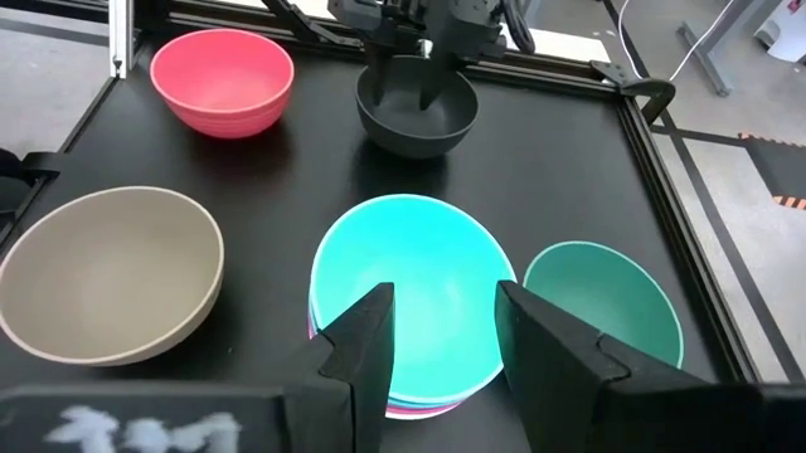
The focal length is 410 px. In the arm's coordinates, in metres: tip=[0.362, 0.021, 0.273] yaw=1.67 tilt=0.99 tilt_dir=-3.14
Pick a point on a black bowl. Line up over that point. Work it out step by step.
Black bowl: pixel (436, 126)
Where the gripper would land: (371, 446)
Gap right in the image ≈ 0.065 m
Gap up in the image ≈ 0.366 m
Image right, in the arm's axes = (cos(yaw), sin(yaw)) = (cos(1.67), sin(1.67)) = (-0.099, 0.995)
Image up, in the arm's axes = (-sin(yaw), cos(yaw)) = (-0.995, -0.099)
Move = gap right × image right + gap up × image up = 0.065 × (-0.099, 0.995) + 0.366 × (-0.995, -0.099) = (-0.371, 0.028) m
Target = tip + move = (0.362, 0.021) + (-0.371, 0.028) = (-0.009, 0.049) m
Distance to move = √((-0.371)² + 0.028²) = 0.372 m
Lined up to begin with (within 0.02 m)? 0.372 ≥ 0.02, so no
